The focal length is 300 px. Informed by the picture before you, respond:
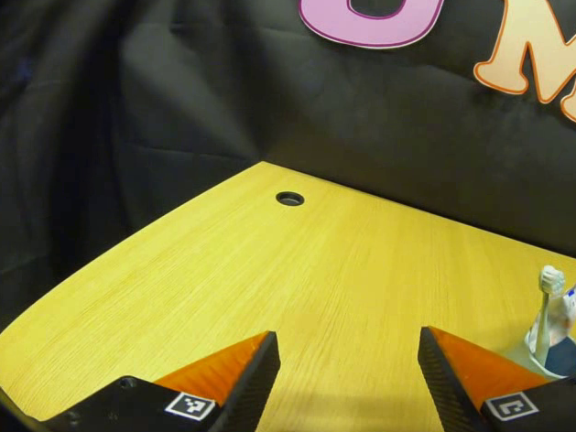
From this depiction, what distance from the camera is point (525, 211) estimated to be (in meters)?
0.497

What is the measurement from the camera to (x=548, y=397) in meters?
0.047

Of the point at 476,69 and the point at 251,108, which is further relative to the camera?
the point at 251,108

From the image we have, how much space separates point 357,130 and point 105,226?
0.780 metres

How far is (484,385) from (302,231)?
14.56 inches

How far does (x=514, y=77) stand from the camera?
1.218ft

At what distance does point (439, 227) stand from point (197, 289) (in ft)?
1.520

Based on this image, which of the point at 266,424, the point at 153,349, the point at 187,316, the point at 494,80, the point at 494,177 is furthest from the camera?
the point at 494,177

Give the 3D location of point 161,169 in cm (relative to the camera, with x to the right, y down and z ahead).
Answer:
(-33.4, -13.1, 70.7)

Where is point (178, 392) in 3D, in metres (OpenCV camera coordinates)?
(-0.043, 0.069, 0.081)

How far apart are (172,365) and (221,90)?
574 mm

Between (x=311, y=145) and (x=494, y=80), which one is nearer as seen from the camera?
(x=494, y=80)

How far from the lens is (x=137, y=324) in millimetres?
240

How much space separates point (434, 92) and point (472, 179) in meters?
0.221

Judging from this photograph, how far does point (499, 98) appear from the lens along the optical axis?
407 mm

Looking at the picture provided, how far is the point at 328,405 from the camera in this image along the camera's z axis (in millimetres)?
193

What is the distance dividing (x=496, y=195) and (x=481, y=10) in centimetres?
45.0

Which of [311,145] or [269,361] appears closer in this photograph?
[269,361]

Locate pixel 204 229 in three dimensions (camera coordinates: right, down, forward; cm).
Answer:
(-11.8, 2.1, 40.0)

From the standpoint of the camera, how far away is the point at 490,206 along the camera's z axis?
1.726 ft

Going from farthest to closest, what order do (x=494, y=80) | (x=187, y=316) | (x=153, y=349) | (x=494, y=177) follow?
(x=494, y=177)
(x=494, y=80)
(x=187, y=316)
(x=153, y=349)

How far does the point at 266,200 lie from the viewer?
1.656ft

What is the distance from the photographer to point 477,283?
1.206 feet
